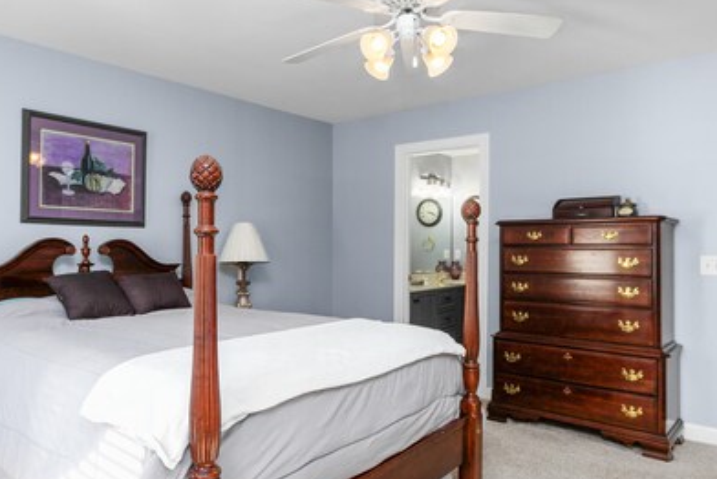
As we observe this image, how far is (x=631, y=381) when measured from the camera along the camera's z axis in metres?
3.45

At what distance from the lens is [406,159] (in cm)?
506

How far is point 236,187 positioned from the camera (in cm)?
452

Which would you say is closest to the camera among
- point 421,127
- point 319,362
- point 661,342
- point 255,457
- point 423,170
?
point 255,457

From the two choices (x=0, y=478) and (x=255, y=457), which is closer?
(x=255, y=457)

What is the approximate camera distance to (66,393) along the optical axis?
1746mm

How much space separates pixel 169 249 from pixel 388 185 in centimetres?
209

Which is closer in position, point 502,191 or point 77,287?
point 77,287

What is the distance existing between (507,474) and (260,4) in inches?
108

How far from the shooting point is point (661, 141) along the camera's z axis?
3889 millimetres

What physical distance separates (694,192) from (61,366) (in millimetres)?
3742

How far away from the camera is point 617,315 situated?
11.6 feet

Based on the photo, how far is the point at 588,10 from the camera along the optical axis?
120 inches

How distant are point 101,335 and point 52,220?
135 centimetres

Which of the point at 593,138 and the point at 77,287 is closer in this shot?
the point at 77,287

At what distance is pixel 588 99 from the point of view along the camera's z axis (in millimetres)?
4166

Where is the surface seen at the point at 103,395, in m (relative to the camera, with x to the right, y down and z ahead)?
(-0.75, 0.46, 1.57)

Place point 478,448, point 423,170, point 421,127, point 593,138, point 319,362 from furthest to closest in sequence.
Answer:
point 423,170, point 421,127, point 593,138, point 478,448, point 319,362

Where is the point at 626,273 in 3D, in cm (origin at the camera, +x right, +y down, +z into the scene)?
(158, 21, 351)

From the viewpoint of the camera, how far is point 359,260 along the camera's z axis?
209 inches

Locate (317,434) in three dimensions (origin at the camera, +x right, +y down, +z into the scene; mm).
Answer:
(-132, 611, 1725)

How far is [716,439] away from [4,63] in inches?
190

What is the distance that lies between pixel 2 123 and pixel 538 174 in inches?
142
